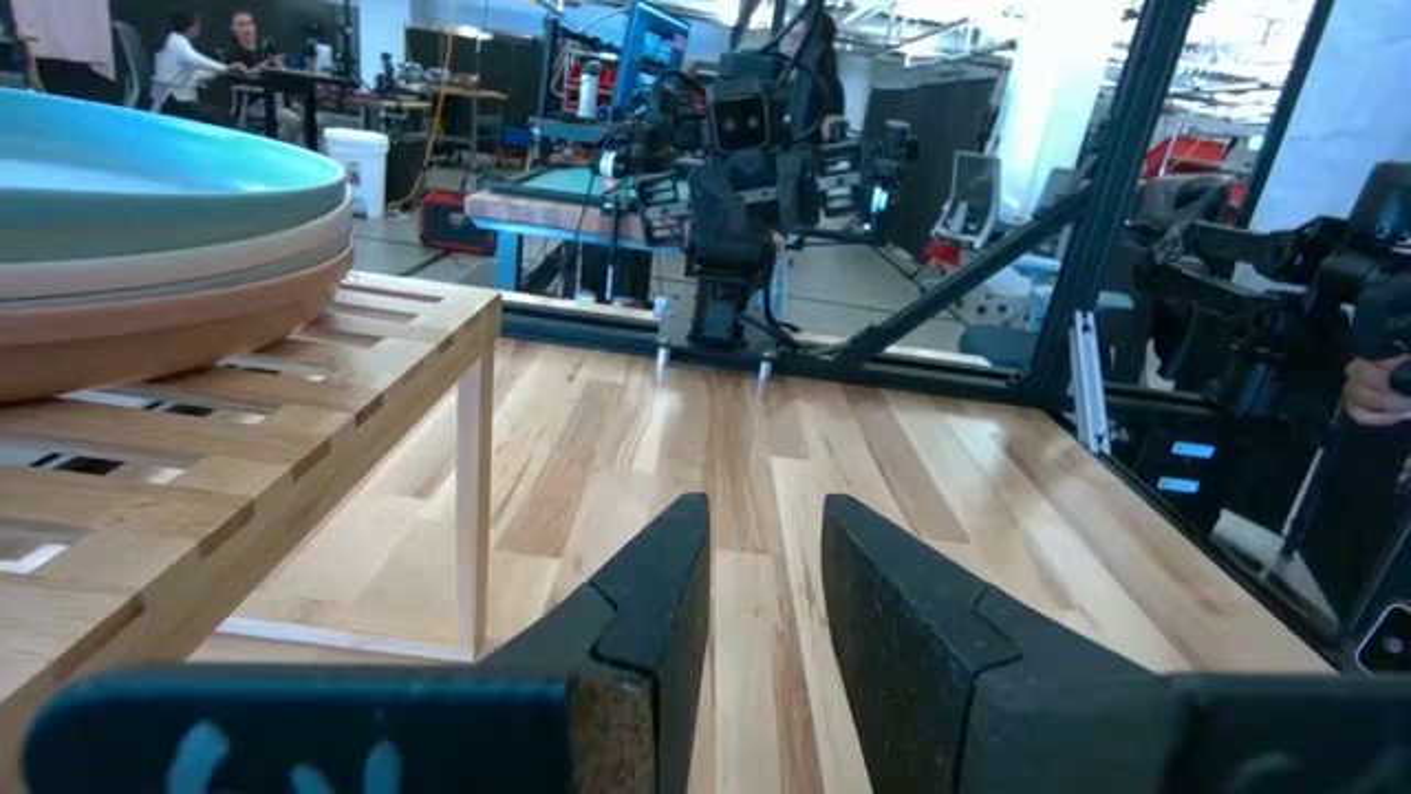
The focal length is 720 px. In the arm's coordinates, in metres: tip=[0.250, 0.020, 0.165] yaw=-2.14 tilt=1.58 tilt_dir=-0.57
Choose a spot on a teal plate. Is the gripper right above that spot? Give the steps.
Teal plate: at (100, 155)
Spot straight below the gripper: below the image
Gap right in the image ≈ -0.228 m
Gap up in the image ≈ 0.165 m
Image right, in the arm's axes = (cos(yaw), sin(yaw)) = (cos(-2.14), sin(-2.14)) = (-0.539, -0.842)
Image up, in the arm's axes = (-sin(yaw), cos(yaw)) = (0.842, -0.539)
Move = gap right * image right + gap up * image up = -0.228 * (-0.539, -0.842) + 0.165 * (0.842, -0.539) = (0.262, 0.103) m
Target = tip + move = (0.250, 0.020) + (0.262, 0.103) = (0.512, 0.123) m
Distance to move = sqrt(0.262^2 + 0.103^2) = 0.282 m
Lined up (within 0.02 m)? 0.282 >= 0.02, so no
